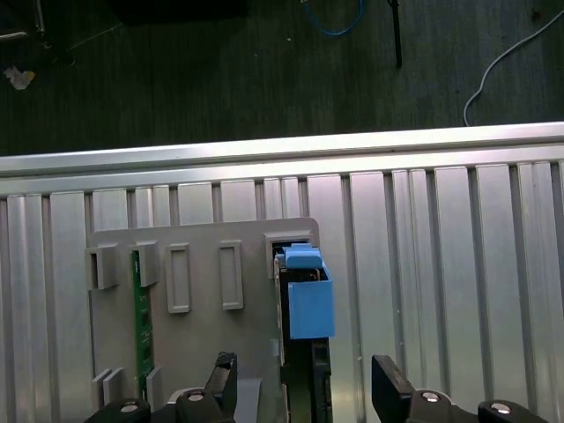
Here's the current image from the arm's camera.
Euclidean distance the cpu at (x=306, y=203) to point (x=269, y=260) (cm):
not in the image
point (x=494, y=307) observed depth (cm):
32.1
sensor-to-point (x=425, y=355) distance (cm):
31.9
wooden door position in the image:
not in view
